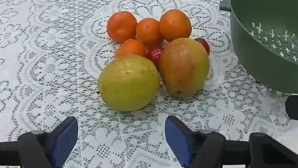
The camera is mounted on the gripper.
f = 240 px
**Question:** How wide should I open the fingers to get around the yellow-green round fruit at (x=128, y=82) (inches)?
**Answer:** Just about 2.6 inches.

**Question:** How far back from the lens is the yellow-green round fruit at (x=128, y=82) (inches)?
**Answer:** Maybe 9.9 inches.

